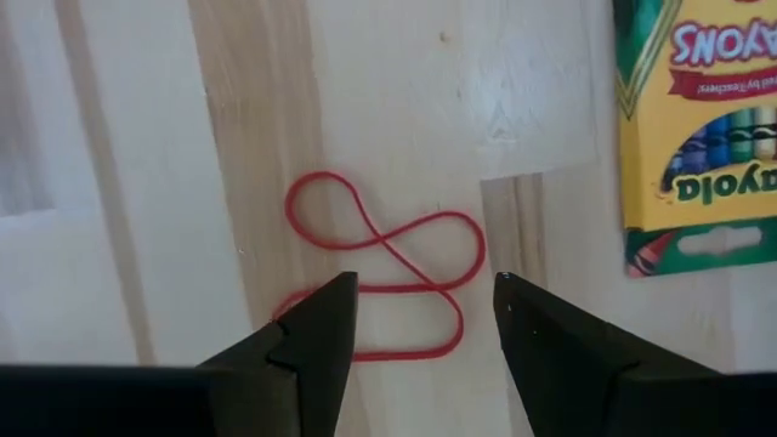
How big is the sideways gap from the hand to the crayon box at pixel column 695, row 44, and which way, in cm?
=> right by 8.7
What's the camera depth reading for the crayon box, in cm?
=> 12.4
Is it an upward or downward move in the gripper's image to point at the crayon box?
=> up
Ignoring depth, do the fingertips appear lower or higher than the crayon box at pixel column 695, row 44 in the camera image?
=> lower
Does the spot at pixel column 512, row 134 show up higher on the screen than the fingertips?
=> yes
